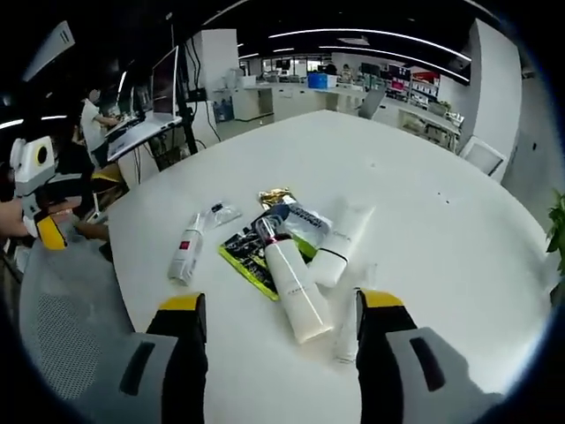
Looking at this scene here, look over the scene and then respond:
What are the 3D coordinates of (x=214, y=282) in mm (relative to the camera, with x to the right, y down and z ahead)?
(-87, 94, 224)

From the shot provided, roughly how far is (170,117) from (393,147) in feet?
2.46

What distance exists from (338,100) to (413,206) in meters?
2.86

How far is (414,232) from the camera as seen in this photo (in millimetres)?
265

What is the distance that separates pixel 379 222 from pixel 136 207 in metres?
0.53

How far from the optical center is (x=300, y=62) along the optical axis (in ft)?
13.77

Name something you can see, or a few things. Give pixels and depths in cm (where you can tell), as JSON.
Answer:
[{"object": "grey mesh chair", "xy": [62, 327]}, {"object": "large white bottle", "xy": [296, 283], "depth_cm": 18.0}, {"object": "small red-labelled bottle", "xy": [187, 256], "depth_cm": 22.5}, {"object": "dark sachet", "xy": [296, 219], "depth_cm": 30.0}, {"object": "clear packet", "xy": [221, 212]}, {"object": "gold packet", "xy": [278, 196], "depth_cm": 34.9}]

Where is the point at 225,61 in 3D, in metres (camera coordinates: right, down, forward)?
(-1.271, -3.465, 3.111)

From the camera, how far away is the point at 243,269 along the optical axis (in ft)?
0.77

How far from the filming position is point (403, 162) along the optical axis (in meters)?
0.47

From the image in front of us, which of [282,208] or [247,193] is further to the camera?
[247,193]

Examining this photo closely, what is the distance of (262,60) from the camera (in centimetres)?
420.3

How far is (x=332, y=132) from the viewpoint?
63.3cm

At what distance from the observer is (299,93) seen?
229.0 cm

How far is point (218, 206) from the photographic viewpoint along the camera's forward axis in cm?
33.7

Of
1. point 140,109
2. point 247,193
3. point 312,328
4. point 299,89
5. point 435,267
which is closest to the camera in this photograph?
point 312,328

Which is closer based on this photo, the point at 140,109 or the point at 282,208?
the point at 282,208

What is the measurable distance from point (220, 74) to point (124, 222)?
4377 mm
